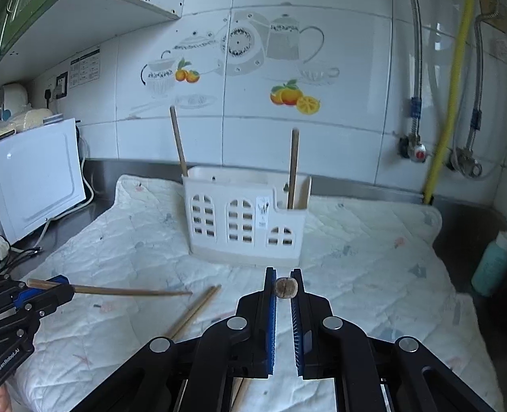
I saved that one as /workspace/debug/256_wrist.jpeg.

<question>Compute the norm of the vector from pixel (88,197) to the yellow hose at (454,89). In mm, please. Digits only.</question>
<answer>960</answer>
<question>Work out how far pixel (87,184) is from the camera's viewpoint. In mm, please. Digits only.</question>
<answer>653</answer>
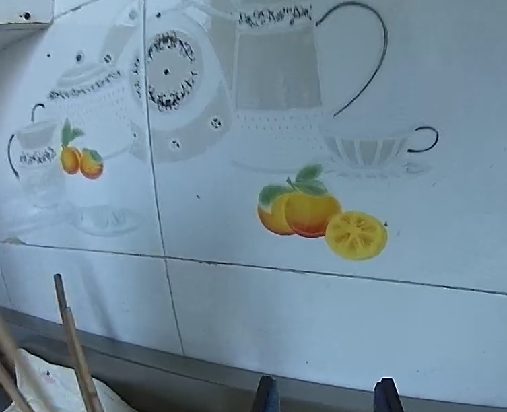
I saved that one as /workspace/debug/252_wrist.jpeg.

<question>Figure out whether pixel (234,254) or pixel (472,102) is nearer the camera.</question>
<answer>pixel (472,102)</answer>
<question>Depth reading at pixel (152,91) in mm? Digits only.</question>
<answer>340</answer>
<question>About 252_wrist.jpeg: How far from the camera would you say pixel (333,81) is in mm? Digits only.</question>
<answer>276</answer>
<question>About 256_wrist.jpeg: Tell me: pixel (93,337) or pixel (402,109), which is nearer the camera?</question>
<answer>pixel (93,337)</answer>
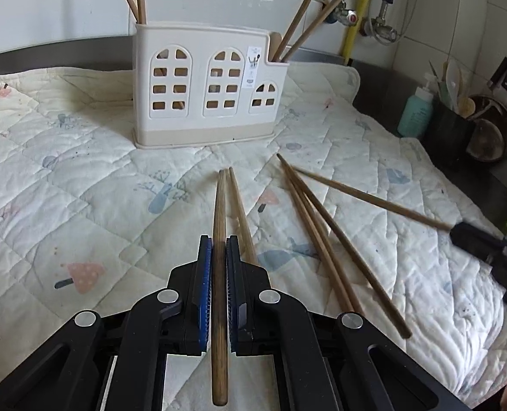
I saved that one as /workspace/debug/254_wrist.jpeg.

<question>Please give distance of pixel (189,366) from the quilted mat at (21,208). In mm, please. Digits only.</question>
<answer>200</answer>
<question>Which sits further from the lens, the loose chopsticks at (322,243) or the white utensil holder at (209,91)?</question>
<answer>white utensil holder</answer>
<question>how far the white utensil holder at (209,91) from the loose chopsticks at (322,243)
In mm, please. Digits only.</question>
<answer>201</answer>
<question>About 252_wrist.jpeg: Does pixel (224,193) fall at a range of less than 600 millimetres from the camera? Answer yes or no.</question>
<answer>yes</answer>
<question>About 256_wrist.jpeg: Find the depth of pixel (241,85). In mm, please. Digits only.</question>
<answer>473</answer>
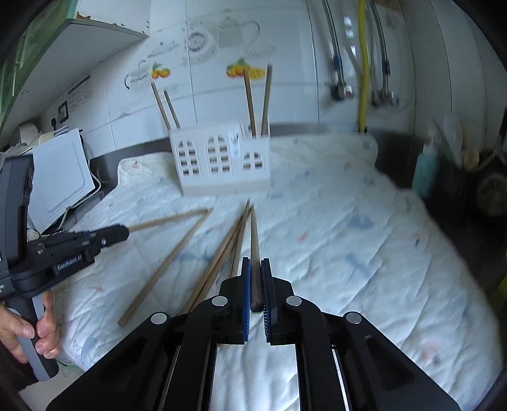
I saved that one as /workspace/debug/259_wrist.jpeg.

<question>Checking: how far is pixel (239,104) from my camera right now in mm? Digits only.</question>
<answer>456</answer>
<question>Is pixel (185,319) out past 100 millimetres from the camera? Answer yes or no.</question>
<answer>no</answer>
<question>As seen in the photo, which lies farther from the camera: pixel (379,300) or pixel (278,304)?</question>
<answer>pixel (379,300)</answer>
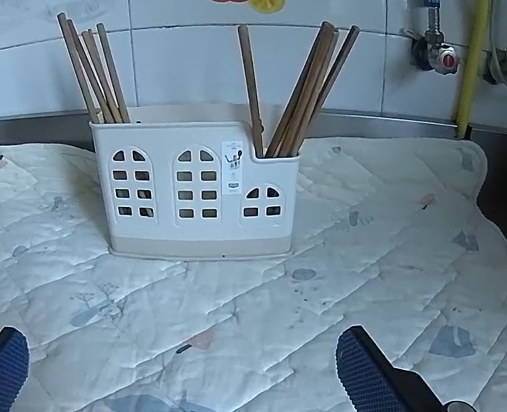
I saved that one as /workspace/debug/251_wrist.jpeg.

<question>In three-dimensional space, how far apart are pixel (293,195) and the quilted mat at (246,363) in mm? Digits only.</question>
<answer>172</answer>
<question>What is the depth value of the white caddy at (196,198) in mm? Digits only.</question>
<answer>372</answer>
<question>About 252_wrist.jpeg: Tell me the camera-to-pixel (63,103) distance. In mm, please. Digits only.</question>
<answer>388</answer>
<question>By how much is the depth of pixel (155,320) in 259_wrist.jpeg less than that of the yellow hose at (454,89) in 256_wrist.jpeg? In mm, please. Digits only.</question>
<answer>243</answer>
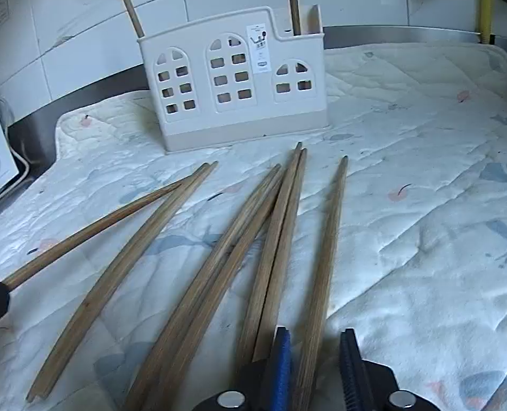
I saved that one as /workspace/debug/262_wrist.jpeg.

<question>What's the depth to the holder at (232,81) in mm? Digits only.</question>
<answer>327</answer>
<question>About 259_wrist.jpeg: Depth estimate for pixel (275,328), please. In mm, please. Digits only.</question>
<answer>65</answer>
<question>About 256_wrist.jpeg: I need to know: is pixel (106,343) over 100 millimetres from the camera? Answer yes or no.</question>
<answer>yes</answer>
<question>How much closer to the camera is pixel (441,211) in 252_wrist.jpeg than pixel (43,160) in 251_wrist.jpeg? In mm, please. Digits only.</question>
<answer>244</answer>
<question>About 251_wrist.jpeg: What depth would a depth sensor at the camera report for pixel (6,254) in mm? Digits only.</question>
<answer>384</answer>
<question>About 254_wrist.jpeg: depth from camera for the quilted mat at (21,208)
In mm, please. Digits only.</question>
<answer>177</answer>
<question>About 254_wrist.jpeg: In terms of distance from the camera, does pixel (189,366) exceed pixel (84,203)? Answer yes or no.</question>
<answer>no</answer>
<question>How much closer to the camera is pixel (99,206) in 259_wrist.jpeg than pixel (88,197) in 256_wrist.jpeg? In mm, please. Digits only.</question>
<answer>237</answer>
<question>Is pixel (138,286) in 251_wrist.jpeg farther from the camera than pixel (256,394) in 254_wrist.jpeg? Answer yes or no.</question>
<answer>yes</answer>
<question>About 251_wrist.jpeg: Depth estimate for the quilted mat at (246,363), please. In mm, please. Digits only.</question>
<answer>283</answer>
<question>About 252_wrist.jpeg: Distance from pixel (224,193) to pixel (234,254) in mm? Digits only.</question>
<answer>53</answer>
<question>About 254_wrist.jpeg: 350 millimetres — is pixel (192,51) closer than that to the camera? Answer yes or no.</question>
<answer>yes</answer>
